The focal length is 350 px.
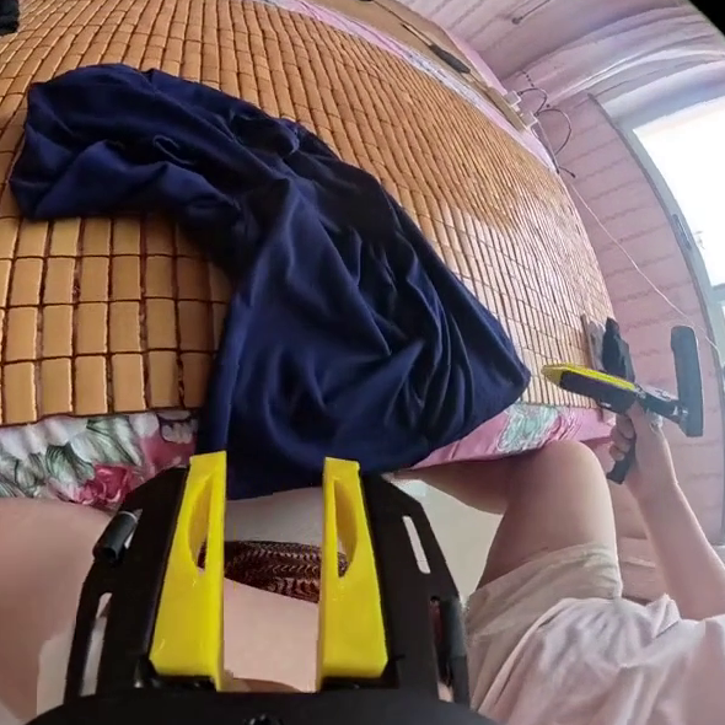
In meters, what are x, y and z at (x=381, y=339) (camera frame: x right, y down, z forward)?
(0.019, -0.022, 0.343)

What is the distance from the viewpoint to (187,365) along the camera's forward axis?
9.18 inches

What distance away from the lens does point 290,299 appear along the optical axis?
29.6cm

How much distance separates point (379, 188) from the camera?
0.391 meters

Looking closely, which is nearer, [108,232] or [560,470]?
[108,232]

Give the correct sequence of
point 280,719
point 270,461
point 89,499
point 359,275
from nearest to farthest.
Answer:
1. point 280,719
2. point 89,499
3. point 270,461
4. point 359,275

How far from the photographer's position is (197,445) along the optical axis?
22.5 centimetres

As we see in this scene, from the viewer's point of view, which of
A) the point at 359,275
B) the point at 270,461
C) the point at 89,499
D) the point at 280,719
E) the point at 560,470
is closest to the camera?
the point at 280,719

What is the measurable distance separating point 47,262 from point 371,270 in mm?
297

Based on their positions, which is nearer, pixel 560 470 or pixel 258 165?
pixel 258 165

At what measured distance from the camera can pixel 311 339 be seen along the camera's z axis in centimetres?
30.4

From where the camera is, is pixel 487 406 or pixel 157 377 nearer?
pixel 157 377

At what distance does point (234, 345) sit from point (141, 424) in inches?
3.50

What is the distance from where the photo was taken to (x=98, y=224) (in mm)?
223

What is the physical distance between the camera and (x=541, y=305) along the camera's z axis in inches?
25.74

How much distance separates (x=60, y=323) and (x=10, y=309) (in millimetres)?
43

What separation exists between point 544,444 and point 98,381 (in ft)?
2.187

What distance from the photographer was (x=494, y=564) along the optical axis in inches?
18.55

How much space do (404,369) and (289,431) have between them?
0.454ft

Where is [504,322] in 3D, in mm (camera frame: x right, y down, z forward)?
(218, -68, 528)

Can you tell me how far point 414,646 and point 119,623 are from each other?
63 millimetres

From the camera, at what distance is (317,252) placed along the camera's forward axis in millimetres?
316

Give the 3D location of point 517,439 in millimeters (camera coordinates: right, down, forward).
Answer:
(248, 107, 520)
